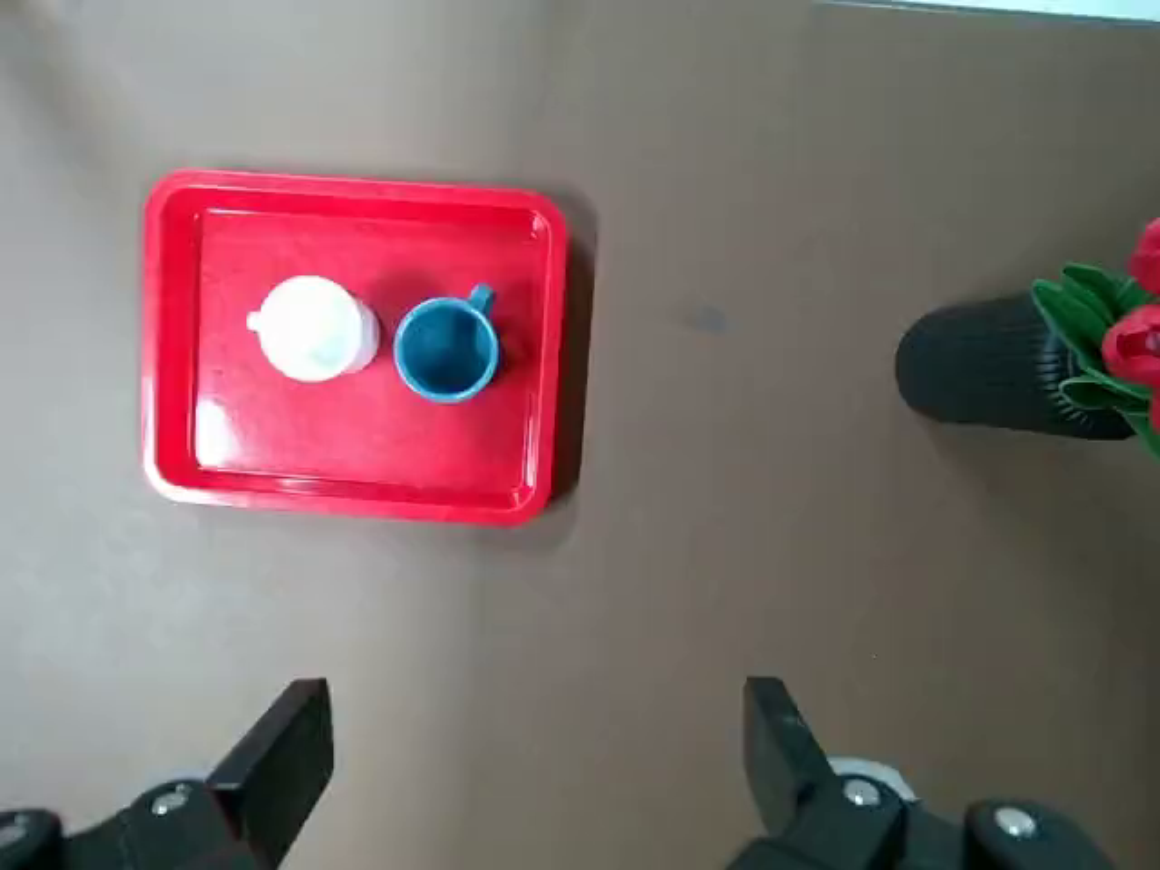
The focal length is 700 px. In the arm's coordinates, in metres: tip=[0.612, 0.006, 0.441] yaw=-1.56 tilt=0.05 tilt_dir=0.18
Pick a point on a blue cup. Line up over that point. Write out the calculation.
Blue cup: pixel (444, 339)
Spot straight below the gripper: (579, 471)
Error right in the picture ≈ -0.108 m
Error up in the picture ≈ 0.109 m
Picture right, in the arm's axes = (cos(yaw), sin(yaw)) = (cos(-1.56), sin(-1.56)) = (0.011, -1.000)
Picture up, in the arm's axes = (-sin(yaw), cos(yaw)) = (1.000, 0.011)
Move = error right × picture right + error up × picture up = -0.108 × (0.011, -1.000) + 0.109 × (1.000, 0.011) = (0.108, 0.109) m
New position = tip + move = (0.612, 0.006) + (0.108, 0.109) = (0.720, 0.115) m
Length of the move = √(0.108² + 0.109²) = 0.153 m
Already lined up (within 0.02 m)? 0.153 ≥ 0.02, so no
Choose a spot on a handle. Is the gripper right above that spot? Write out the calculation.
Handle: pixel (481, 298)
Spot straight below the gripper: (579, 471)
Error right in the picture ≈ -0.072 m
Error up in the picture ≈ 0.137 m
Picture right, in the arm's axes = (cos(yaw), sin(yaw)) = (cos(-1.56), sin(-1.56)) = (0.011, -1.000)
Picture up, in the arm's axes = (-sin(yaw), cos(yaw)) = (1.000, 0.011)
Move = error right × picture right + error up × picture up = -0.072 × (0.011, -1.000) + 0.137 × (1.000, 0.011) = (0.136, 0.074) m
New position = tip + move = (0.612, 0.006) + (0.136, 0.074) = (0.748, 0.080) m
Length of the move = √(0.136² + 0.074²) = 0.155 m
Lined up (within 0.02 m)? 0.155 ≥ 0.02, so no
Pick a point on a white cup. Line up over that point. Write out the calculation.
White cup: pixel (316, 330)
Spot straight below the gripper: (579, 471)
Error right in the picture ≈ -0.197 m
Error up in the picture ≈ 0.114 m
Picture right, in the arm's axes = (cos(yaw), sin(yaw)) = (cos(-1.56), sin(-1.56)) = (0.011, -1.000)
Picture up, in the arm's axes = (-sin(yaw), cos(yaw)) = (1.000, 0.011)
Move = error right × picture right + error up × picture up = -0.197 × (0.011, -1.000) + 0.114 × (1.000, 0.011) = (0.112, 0.198) m
New position = tip + move = (0.612, 0.006) + (0.112, 0.198) = (0.724, 0.204) m
Length of the move = √(0.112² + 0.198²) = 0.227 m
Already lined up (within 0.02 m)? 0.227 ≥ 0.02, so no
